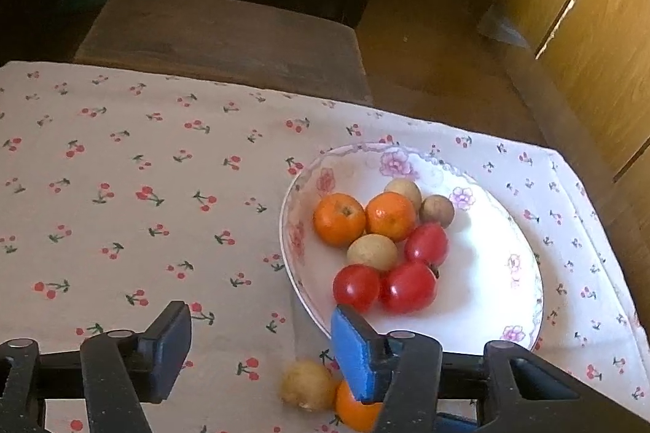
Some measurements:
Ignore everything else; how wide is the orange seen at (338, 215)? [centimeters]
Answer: I'd say 3.4cm.
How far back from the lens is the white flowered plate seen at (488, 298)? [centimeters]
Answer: 28.3cm, roughly.
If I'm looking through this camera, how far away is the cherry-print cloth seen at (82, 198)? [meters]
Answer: Looks like 0.274m.
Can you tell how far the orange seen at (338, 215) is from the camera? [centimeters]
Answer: 27.5cm.
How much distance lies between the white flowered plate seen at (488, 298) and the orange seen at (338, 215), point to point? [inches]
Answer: Looks like 4.8in.
